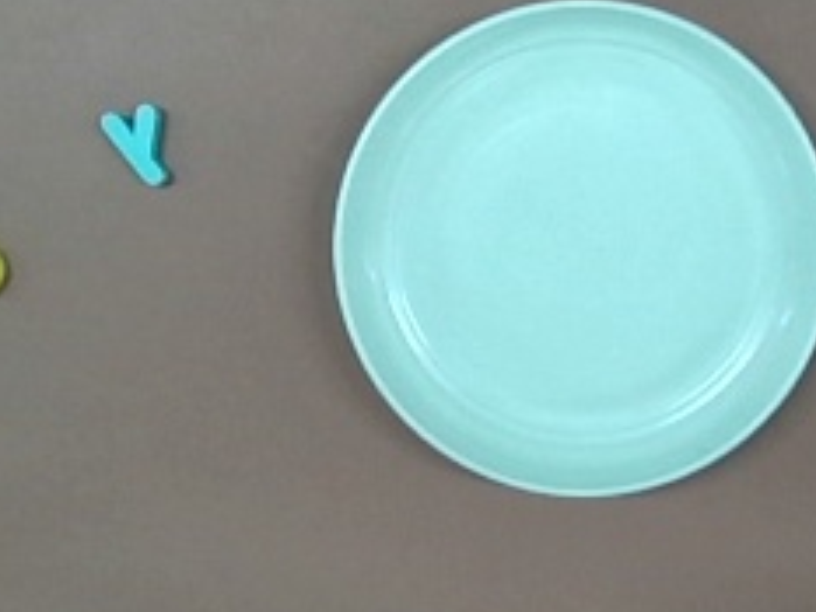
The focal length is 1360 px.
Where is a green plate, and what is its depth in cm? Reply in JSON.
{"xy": [586, 243], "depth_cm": 55.8}
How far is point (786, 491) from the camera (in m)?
0.58
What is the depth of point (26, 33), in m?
0.56
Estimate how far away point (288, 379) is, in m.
0.58
